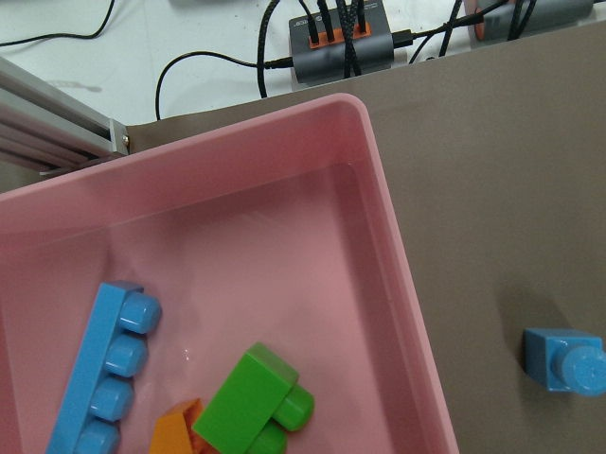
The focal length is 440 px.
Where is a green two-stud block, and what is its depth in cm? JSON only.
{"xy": [259, 399], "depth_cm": 28.0}
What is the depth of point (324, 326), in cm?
31.1
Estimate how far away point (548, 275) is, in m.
0.293
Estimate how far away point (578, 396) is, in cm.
28.4
